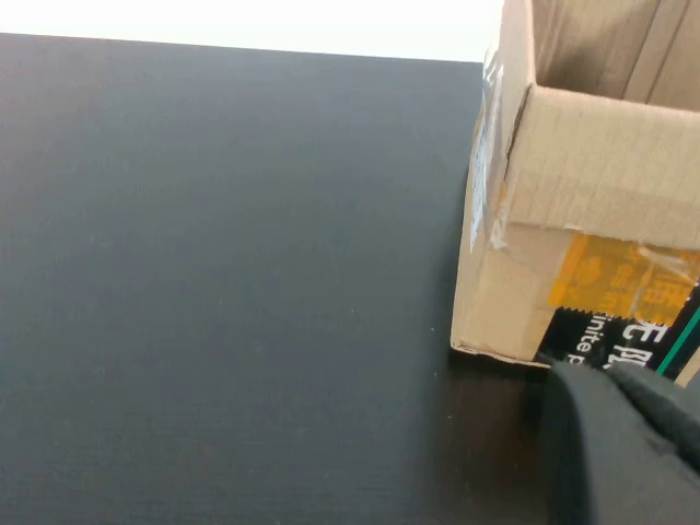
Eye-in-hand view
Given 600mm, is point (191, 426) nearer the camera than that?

Yes

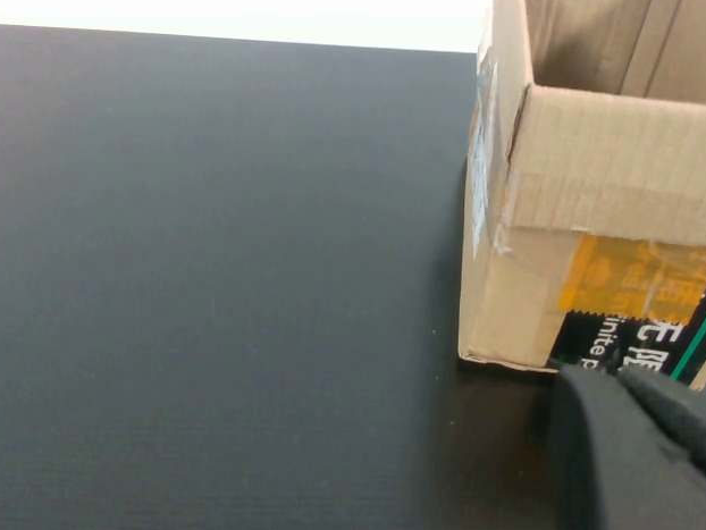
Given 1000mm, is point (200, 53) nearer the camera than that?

Yes

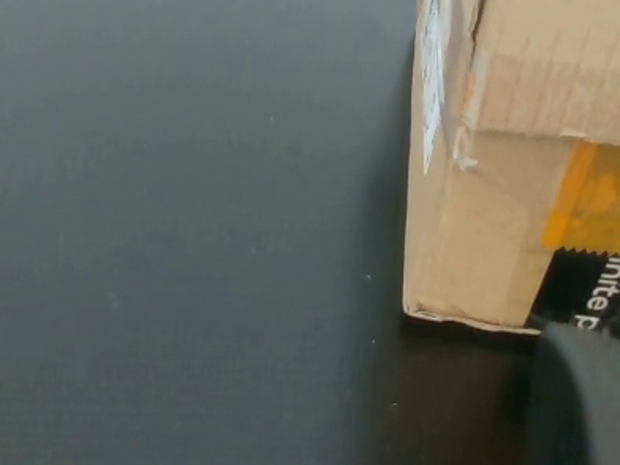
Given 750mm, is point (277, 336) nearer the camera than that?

Yes

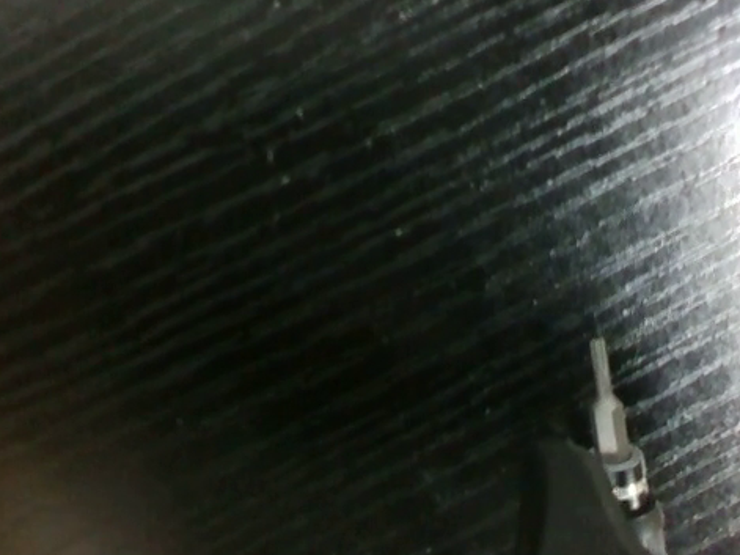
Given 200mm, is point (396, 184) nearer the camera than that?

Yes

